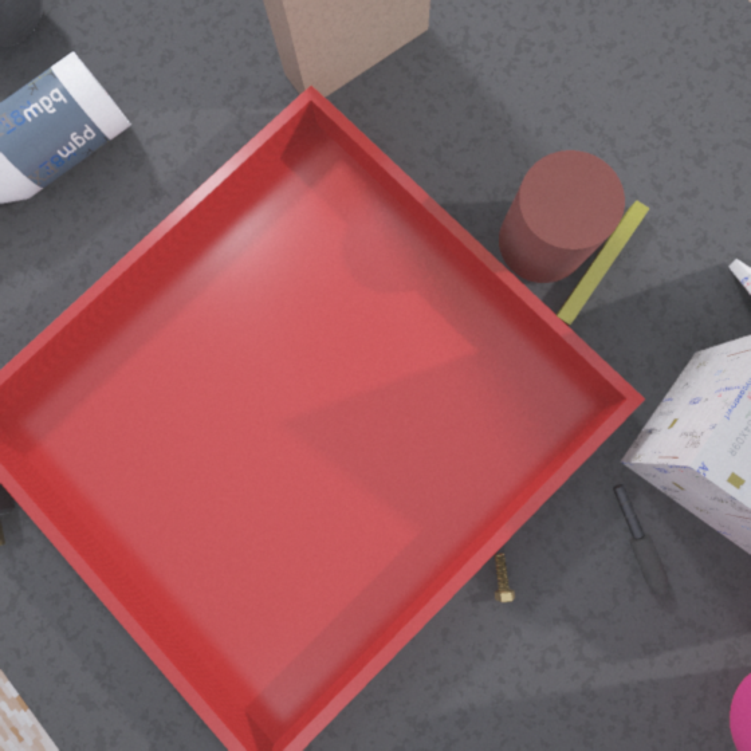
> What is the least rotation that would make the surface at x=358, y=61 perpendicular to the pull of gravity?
90 deg
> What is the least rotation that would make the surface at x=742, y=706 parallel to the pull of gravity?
8 deg
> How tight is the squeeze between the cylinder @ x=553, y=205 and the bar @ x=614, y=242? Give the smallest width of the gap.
0.2 inches
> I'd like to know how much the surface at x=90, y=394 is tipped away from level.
0 deg
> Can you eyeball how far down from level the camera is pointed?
82 deg
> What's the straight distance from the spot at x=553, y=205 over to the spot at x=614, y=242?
2.7 inches
